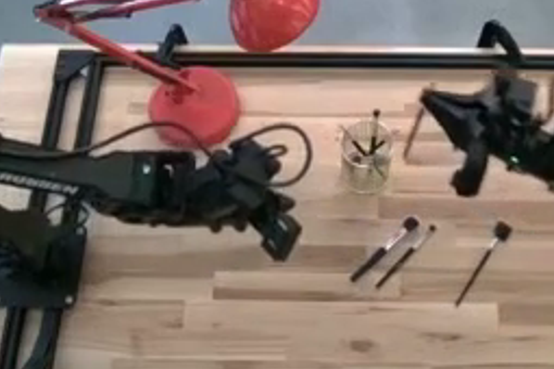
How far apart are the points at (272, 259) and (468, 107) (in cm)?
30.8
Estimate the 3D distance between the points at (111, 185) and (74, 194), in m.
0.042
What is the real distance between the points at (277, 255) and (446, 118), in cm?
27.0
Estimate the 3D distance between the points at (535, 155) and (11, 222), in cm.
66.2
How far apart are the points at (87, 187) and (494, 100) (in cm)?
49.2
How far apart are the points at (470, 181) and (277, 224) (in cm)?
23.8
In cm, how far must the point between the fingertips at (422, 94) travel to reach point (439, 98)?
2.2
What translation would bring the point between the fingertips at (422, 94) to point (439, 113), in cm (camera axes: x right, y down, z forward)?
2.1, 2.5, -0.5
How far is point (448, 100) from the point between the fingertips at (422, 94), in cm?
3.3
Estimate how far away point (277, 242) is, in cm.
84.6
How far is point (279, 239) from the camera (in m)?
0.844
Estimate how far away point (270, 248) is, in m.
0.852
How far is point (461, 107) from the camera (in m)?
0.868
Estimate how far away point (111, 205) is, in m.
0.741
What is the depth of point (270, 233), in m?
0.853
